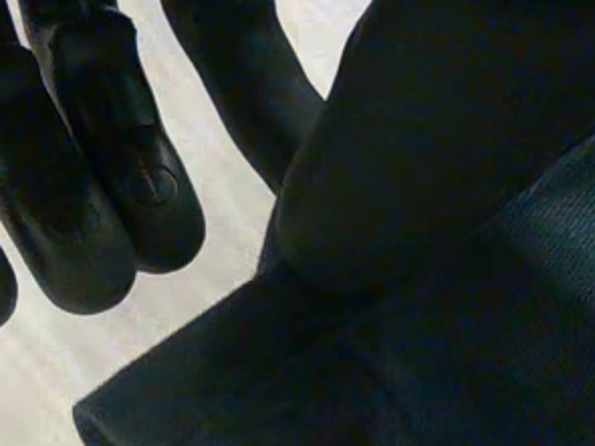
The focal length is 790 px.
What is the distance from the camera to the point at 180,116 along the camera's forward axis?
660 mm

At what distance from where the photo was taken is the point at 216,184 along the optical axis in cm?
66.5

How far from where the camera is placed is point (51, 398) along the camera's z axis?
580 mm

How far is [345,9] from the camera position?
2.440ft

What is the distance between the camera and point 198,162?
2.169 ft

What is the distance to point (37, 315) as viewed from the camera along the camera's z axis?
23.03 inches

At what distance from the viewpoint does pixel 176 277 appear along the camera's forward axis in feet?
2.094

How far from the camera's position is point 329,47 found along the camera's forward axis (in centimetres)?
73.2

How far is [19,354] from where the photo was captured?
574mm
